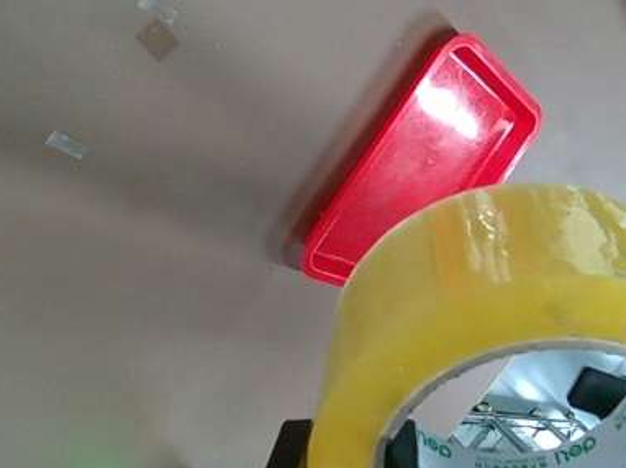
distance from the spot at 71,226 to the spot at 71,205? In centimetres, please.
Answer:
It comes to 2.2 cm.
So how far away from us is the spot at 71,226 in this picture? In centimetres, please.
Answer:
58.6 cm from the camera.
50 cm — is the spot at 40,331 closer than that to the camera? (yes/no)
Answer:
No
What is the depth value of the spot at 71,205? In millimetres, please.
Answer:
Somewhere near 574 mm.
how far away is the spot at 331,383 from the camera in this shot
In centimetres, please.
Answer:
It's roughly 13.8 cm from the lens.
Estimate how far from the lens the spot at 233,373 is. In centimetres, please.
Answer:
Approximately 83.2 cm.
